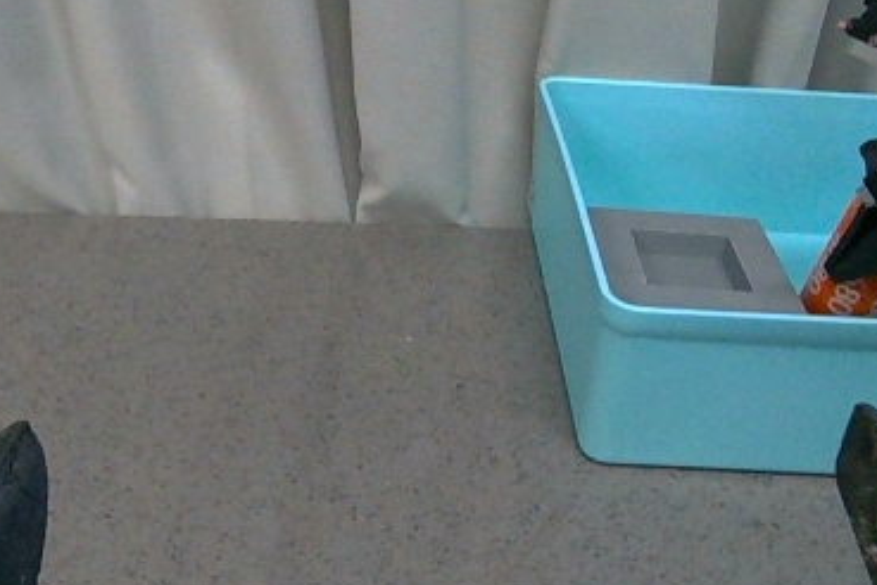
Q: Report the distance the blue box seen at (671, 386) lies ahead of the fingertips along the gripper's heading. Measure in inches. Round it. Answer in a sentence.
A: The axial distance from the jaws to the blue box seen at (671, 386) is 10 in.
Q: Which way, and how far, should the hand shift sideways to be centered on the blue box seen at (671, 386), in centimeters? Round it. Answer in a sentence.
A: The lateral offset of the blue box seen at (671, 386) from the gripper fingertips is 14 cm right.
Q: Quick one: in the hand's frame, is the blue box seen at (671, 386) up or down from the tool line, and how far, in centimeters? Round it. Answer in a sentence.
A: For the arm to point straight at the blue box seen at (671, 386), its up/down shift in the gripper frame is 19 cm down.
